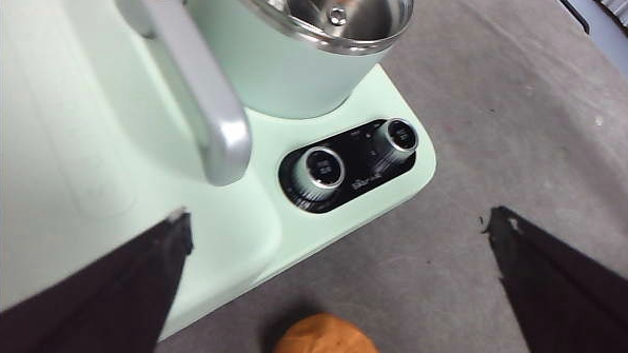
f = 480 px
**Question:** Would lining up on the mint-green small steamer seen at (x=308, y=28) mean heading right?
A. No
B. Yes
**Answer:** A. No

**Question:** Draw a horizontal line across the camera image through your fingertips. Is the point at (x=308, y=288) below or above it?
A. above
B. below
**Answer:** B. below

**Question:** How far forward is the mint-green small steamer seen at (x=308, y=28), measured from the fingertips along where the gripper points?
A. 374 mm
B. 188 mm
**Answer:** B. 188 mm

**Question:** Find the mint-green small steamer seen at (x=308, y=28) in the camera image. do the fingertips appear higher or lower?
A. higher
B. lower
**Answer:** B. lower

